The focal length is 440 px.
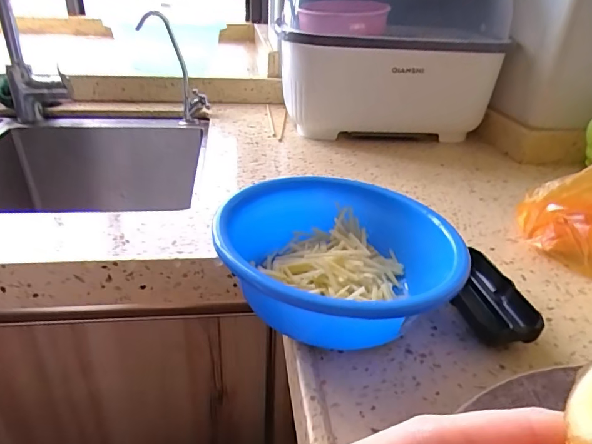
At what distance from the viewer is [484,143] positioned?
30.10 inches

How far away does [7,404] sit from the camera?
506 millimetres

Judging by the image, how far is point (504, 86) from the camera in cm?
74.4

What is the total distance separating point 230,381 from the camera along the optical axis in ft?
1.732

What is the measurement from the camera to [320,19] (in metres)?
0.680

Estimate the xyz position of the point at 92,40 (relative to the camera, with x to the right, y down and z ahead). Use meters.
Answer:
(-0.590, -0.526, 1.267)

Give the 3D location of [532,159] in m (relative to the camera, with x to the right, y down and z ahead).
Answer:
(0.384, -0.102, 0.707)

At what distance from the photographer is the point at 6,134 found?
0.811 m

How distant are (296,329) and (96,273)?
0.214 meters

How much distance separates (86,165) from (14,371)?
1.526 ft

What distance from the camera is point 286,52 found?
71.6 centimetres

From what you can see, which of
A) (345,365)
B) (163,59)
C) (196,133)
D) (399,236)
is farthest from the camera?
(163,59)

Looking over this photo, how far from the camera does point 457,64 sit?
65.5 cm

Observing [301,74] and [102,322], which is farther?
[301,74]

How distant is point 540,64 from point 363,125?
297mm

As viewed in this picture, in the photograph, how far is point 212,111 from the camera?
868 millimetres

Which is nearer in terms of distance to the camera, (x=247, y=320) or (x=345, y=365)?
(x=345, y=365)

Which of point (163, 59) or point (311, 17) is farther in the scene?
point (163, 59)

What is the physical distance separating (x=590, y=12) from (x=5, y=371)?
0.910m

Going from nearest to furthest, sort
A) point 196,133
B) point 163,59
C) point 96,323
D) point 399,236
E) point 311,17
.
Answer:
point 399,236, point 96,323, point 311,17, point 196,133, point 163,59

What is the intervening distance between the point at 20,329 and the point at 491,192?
59.0 centimetres

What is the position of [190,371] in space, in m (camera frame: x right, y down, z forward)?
(-0.125, 0.178, 0.517)

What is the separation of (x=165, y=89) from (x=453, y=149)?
22.58 inches
